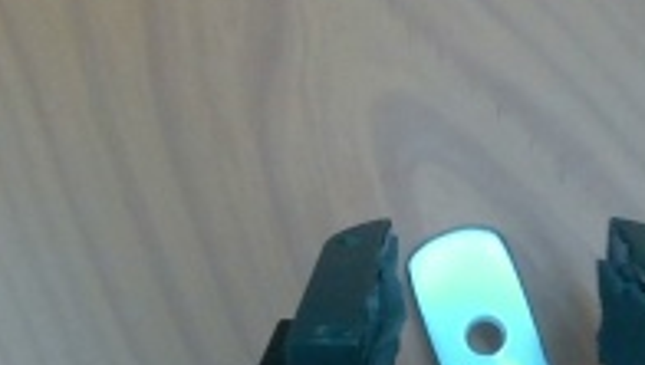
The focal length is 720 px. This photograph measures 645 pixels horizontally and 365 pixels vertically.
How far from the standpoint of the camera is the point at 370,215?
0.129 metres

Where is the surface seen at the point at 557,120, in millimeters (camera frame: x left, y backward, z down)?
(-43, -127, -12)

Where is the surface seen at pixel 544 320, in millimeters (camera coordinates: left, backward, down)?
(-38, -116, 23)

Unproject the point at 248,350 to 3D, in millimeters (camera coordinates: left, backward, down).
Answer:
(12, -126, 29)

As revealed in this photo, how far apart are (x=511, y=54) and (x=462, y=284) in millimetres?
45

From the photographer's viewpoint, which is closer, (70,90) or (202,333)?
(202,333)

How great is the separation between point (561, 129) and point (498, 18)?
0.026 meters

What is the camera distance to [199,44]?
0.488 ft

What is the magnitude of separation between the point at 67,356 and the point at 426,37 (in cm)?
8.8

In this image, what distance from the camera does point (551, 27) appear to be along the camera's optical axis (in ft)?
0.437

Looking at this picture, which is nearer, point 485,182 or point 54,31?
point 485,182

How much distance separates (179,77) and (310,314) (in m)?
0.082

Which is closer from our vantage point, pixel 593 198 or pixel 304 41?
pixel 593 198

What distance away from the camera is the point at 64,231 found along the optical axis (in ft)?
0.466

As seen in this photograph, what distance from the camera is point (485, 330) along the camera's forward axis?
0.388 feet

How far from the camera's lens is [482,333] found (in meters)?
0.118

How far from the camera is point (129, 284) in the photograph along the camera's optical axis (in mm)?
136

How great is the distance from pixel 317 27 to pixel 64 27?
0.052m

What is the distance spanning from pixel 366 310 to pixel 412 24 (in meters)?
0.077

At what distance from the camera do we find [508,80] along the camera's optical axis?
0.131 m

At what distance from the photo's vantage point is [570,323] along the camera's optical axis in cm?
11.5
